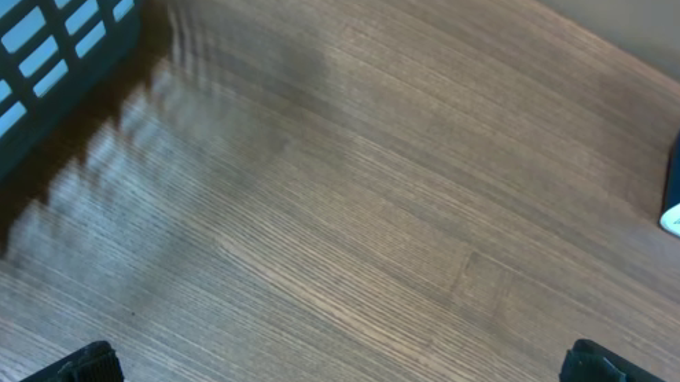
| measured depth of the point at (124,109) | 0.33 m |
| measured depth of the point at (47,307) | 0.27 m |
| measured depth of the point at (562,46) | 0.44 m |
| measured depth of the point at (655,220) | 0.38 m |
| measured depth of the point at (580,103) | 0.42 m |
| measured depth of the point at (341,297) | 0.31 m |
